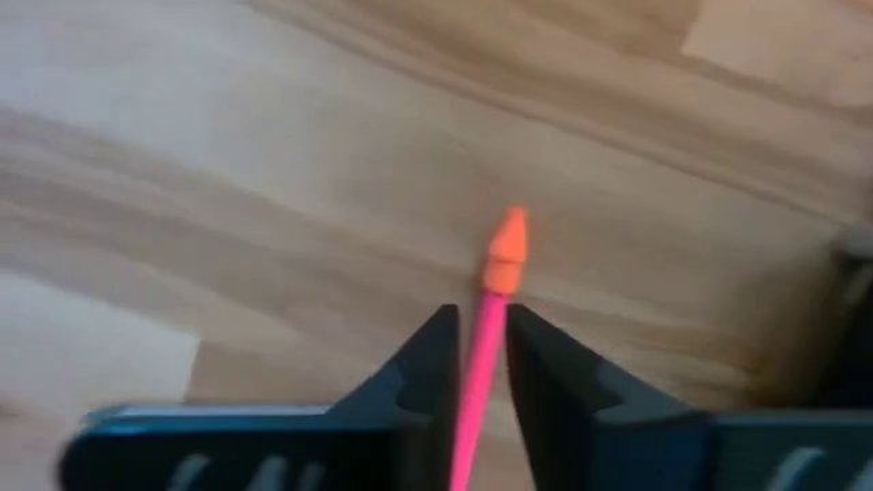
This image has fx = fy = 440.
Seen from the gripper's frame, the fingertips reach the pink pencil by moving 0.9 cm to the right, 0.7 cm up and 3.2 cm forward.
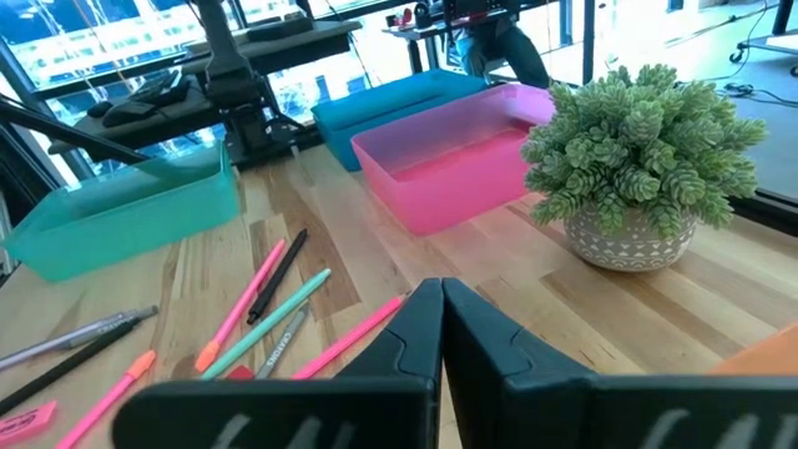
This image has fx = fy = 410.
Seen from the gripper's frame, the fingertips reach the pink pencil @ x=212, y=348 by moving 17.1 cm to the left, 15.7 cm down and 17.8 cm forward.
